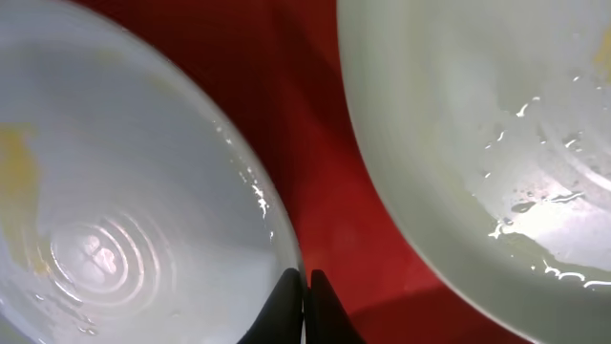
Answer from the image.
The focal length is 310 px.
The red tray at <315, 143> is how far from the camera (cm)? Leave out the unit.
9.8
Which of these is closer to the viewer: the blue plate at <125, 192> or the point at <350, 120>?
point at <350, 120>
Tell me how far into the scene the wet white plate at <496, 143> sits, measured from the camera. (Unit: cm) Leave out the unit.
8.6
